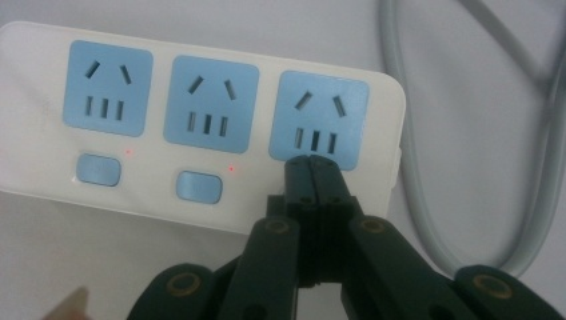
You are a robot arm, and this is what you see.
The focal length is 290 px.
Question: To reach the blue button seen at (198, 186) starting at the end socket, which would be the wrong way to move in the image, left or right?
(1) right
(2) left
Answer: (1) right

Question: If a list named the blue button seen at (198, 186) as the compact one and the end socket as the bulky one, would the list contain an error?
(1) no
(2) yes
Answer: (1) no

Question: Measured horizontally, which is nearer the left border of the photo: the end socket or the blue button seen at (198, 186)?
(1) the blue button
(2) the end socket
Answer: (1) the blue button

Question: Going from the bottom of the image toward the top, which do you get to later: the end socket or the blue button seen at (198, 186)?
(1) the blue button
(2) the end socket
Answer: (2) the end socket

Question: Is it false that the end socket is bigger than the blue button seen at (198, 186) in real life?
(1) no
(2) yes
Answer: (1) no

